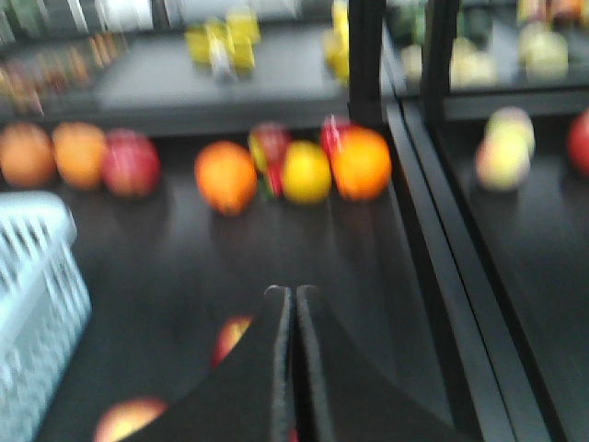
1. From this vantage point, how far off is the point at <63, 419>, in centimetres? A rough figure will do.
Roughly 46 centimetres from the viewpoint.
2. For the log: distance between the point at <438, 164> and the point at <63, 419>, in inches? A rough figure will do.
Approximately 22 inches.
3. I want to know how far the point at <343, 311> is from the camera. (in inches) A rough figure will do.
21 inches or so.
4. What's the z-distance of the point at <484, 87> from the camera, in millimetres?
Close to 874 millimetres.
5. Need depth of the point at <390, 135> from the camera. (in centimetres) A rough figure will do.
The point at <390, 135> sits about 78 centimetres away.
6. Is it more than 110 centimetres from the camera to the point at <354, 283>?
No.
